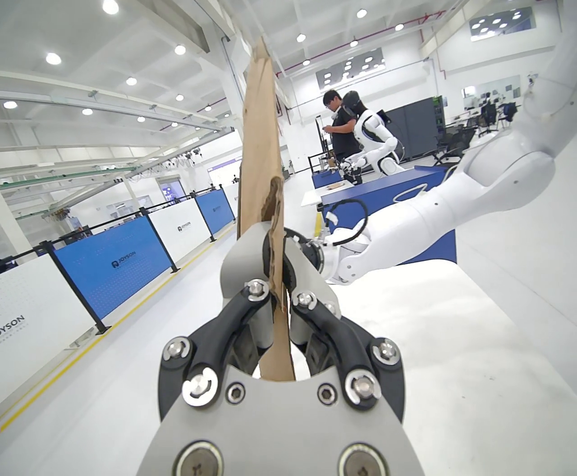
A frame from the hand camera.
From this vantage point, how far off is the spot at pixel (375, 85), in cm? about 650.3 cm
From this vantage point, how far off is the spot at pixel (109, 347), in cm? about 203.7 cm
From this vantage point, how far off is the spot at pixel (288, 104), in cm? about 722.8 cm
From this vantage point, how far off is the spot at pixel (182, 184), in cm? about 664.2 cm
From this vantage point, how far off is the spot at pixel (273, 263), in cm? about 11.1 cm
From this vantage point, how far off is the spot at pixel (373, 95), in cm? about 662.3 cm
